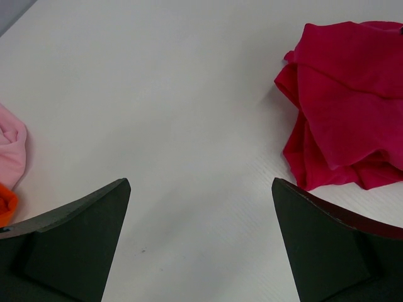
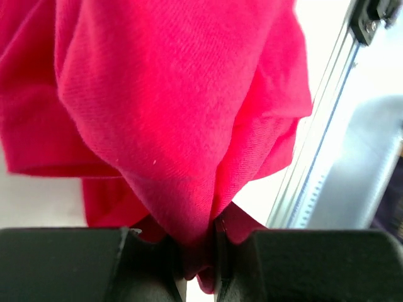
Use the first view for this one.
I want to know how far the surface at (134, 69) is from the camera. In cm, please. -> 36.3 cm
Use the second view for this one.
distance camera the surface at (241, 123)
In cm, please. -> 9.4 cm
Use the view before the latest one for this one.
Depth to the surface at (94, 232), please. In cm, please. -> 10.3 cm
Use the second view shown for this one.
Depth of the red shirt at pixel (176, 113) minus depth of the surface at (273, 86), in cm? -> -3.8 cm
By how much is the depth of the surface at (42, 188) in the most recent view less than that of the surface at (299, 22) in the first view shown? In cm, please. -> 18.4 cm
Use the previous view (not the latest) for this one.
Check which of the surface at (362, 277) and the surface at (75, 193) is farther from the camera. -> The surface at (75, 193)
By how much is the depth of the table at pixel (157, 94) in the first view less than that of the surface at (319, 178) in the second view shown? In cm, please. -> 5.5 cm
